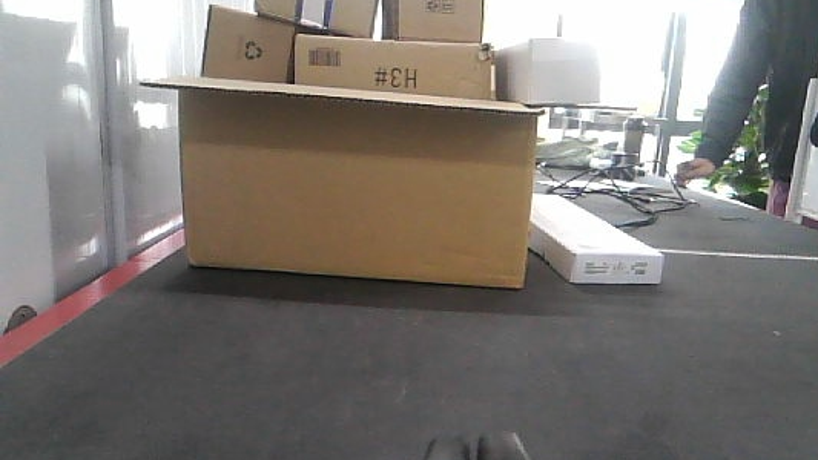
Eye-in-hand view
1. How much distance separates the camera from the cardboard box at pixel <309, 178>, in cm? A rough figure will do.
95 centimetres
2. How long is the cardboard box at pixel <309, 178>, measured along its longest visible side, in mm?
437 millimetres
